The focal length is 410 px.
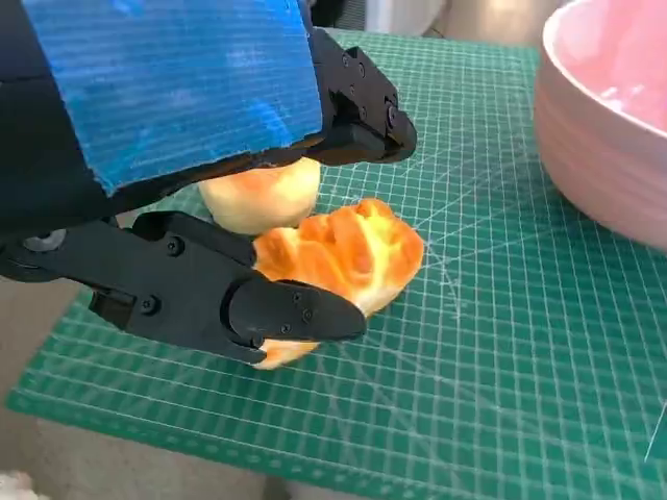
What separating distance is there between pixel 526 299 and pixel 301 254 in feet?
0.426

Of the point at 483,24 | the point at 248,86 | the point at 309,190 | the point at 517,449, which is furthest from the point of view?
the point at 483,24

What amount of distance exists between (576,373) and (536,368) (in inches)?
0.77

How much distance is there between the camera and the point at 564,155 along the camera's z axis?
0.716 feet

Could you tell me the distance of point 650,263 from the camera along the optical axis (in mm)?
243

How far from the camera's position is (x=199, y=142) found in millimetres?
61

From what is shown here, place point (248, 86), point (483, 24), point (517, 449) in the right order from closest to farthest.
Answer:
point (248, 86) → point (517, 449) → point (483, 24)

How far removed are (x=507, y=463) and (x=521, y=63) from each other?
0.367m

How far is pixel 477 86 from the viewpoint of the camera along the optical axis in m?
0.366

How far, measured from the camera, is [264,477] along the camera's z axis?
0.568 feet

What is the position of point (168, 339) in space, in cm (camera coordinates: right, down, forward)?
(-3.4, 1.8, 8.4)

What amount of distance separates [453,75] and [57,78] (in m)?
0.388

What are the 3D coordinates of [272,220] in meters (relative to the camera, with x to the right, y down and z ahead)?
(-0.036, -0.019, 0.247)

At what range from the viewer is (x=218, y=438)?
0.182 metres

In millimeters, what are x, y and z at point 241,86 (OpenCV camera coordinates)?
(-14, -26, 64)

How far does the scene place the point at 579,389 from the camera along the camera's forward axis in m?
0.196

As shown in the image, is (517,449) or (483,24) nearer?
(517,449)

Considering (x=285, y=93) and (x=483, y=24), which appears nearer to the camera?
(x=285, y=93)

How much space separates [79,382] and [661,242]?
0.295 metres

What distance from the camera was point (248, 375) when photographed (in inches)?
7.89

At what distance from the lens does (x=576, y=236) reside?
0.840ft

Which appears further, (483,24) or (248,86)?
(483,24)

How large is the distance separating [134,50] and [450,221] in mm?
234
